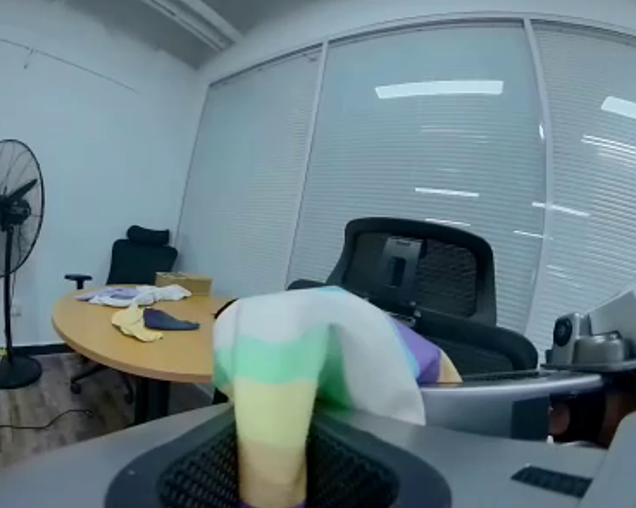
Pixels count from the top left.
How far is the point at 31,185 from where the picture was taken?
32.2 inches
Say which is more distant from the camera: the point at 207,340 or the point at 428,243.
The point at 207,340
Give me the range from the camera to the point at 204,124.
73.6 inches
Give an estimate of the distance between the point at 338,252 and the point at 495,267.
26.0 inches
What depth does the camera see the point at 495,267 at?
36.8 inches
